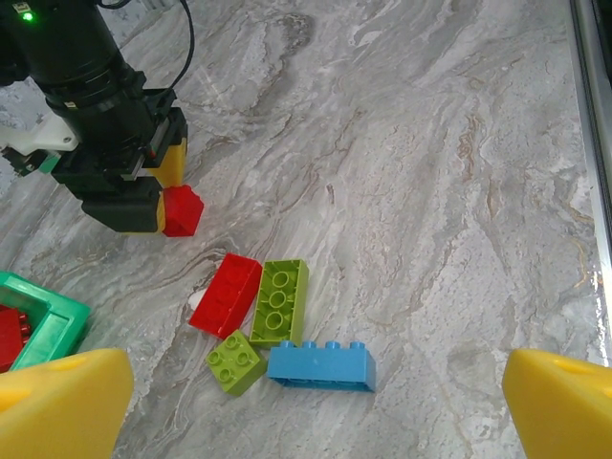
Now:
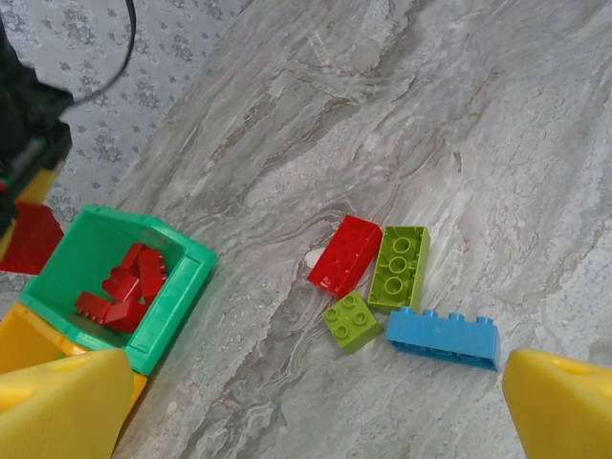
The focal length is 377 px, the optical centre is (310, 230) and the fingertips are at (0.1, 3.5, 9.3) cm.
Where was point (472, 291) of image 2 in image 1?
[349, 317]
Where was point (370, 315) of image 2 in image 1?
[253, 353]
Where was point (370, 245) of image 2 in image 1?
[251, 282]
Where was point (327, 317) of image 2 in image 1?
[210, 362]
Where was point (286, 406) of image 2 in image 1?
out of view
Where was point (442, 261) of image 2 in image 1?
[321, 291]
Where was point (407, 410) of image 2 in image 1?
[295, 447]
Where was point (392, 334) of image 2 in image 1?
[273, 371]
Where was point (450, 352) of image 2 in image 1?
[329, 380]
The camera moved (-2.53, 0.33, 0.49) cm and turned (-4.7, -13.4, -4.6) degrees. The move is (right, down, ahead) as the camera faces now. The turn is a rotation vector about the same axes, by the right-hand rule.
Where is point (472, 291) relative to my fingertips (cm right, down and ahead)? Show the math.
In image 1: (349, 317)
Lens distortion: small
With the camera's turn undone = (349, 317) rotated by (4.7, 13.4, 4.6) degrees = (434, 295)
Disparity in x = 434 − 472 = -38 px
Pixels from centre = 434 − 310 = 124 px
Depth = (focal length × move right − pixels from centre × move ahead) / disparity = (377 × (-2.53) − 124 × 0.49) / (-38) = (-953.81 − 60.76) / (-38) = -1014.57 / (-38) = 26.7 cm
Right of the camera = (x − centre x) × depth / focal length = (472 − 310) × 26.7 / 377 = 11.5 cm
Down from the camera = (y − centre y) × depth / focal length = (291 − 230) × 26.7 / 377 = 4.3 cm
From the fingertips = (right, down, depth) − fingertips = (11.5, 4.3, 26.7) − (0.1, 3.5, 9.3) = (11.4, 0.8, 17.4) cm
Between the fingers? no
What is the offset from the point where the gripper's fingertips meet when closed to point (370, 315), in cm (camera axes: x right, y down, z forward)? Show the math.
In image 1: (253, 353)
Lens distortion: small
With the camera's turn undone = (253, 353) rotated by (4.7, 13.4, 4.6) degrees = (334, 317)
Disparity in x = 334 − 370 = -36 px
Pixels from centre = 334 − 310 = 24 px
Depth = (focal length × move right − pixels from centre × move ahead) / disparity = (377 × (-2.53) − 24 × 0.49) / (-36) = (-953.81 − 11.76) / (-36) = -965.57 / (-36) = 26.8 cm
Right of the camera = (x − centre x) × depth / focal length = (370 − 310) × 26.8 / 377 = 4.3 cm
Down from the camera = (y − centre y) × depth / focal length = (315 − 230) × 26.8 / 377 = 6.0 cm
From the fingertips = (right, down, depth) − fingertips = (4.3, 6.0, 26.8) − (0.1, 3.5, 9.3) = (4.2, 2.5, 17.5) cm
Between the fingers? no
